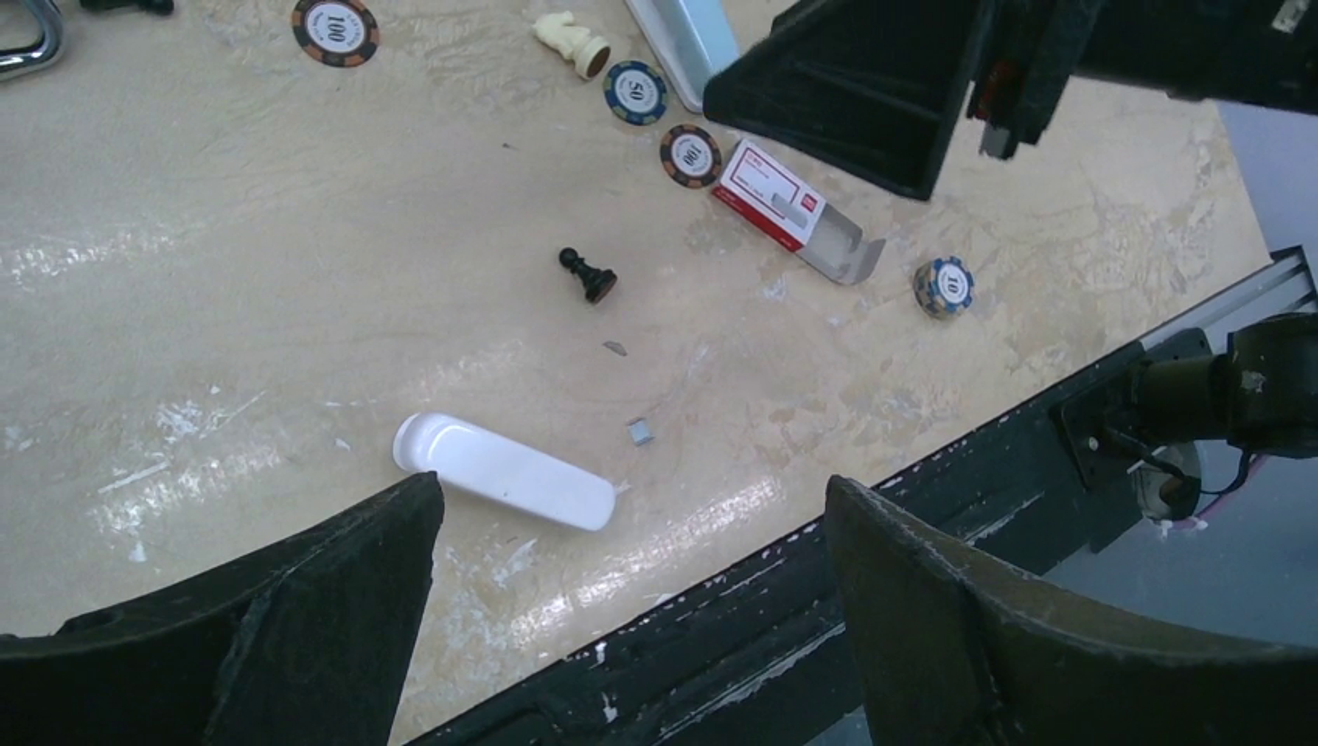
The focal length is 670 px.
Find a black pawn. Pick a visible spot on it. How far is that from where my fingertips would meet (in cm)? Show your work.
Where the fingertips would meet: pixel (633, 488), depth ≈ 14.8 cm
Black pawn: pixel (597, 278), depth ≈ 35.8 cm
Forward = object depth − fingertip depth = 35.8 − 14.8 = 21.0 cm
Right of the fingertips ≈ -3.1 cm
Down from the fingertips ≈ -7.8 cm
Total distance = √(forward² + right² + down²) = √(21.0² + (-3.1)² + (-7.8)²) = 22.6 cm
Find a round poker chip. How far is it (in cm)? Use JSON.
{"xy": [350, 45], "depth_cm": 33.8}
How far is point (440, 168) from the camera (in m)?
0.349
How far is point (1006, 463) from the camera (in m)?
0.473
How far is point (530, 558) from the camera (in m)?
0.343
